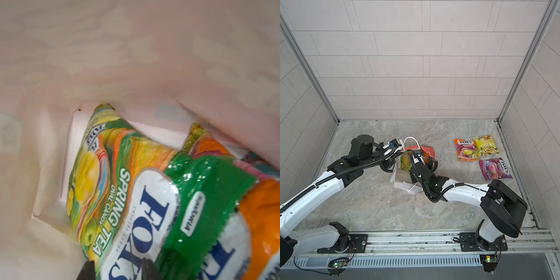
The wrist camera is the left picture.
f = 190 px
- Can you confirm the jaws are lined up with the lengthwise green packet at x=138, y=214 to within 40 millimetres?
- yes
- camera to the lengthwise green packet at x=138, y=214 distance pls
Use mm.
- 128 millimetres
